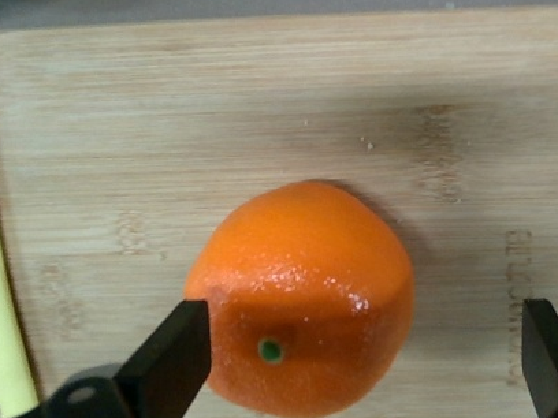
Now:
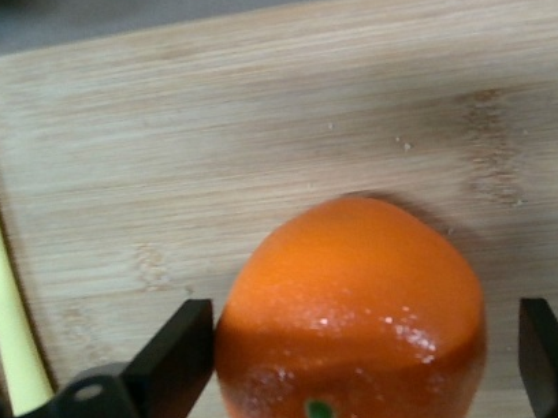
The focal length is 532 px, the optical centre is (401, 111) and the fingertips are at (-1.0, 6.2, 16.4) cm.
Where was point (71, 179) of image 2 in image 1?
[65, 148]
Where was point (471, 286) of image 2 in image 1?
[402, 261]
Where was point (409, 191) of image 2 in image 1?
[366, 184]
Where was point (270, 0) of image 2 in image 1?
[263, 9]
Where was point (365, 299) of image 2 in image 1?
[317, 261]
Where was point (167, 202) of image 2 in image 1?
[152, 176]
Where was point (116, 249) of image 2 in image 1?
[100, 214]
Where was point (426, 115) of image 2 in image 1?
[388, 121]
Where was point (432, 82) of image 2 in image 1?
[396, 94]
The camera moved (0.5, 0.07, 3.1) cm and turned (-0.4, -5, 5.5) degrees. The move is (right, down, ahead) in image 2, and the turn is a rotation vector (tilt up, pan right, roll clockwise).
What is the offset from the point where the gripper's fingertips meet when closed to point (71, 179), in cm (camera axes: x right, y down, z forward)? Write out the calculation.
Same point in image 1: (65, 148)
Lens distortion: small
Corrected for the turn = (65, 148) rotated by (0.4, 5, -5.5) degrees = (131, 171)
Disparity in x = 131 − 71 = 60 px
Pixels from centre = 131 − 401 = -270 px
Depth = (focal length × move right − pixels from centre × move ahead) / disparity = (532 × 0.5 − (-270) × 3.1) / 60 = (266 − (-837)) / 60 = 1103 / 60 = 18.4 cm
Right of the camera ≈ -11.6 cm
Down from the camera ≈ 2.4 cm
From the fingertips = (right, down, depth) − fingertips = (-11.6, 2.4, 18.4) − (-1.0, 6.2, 16.4) = (-10.6, -3.8, 2.0) cm
Between the fingers? no
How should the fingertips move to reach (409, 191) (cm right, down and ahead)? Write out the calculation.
Same point in image 1: (366, 184)
Lens distortion: small, but there's too little parallax to triangulate reliably
Depth ≈ 17.3 cm
Right of the camera = (x − centre x) × depth / focal length = (409 − 401) × 17.3 / 532 = 0.3 cm
Down from the camera = (y − centre y) × depth / focal length = (191 − 111) × 17.3 / 532 = 2.6 cm
From the fingertips = (right, down, depth) − fingertips = (0.3, 2.6, 17.3) − (-1.0, 6.2, 16.4) = (1.3, -3.6, 0.9) cm
Between the fingers? no
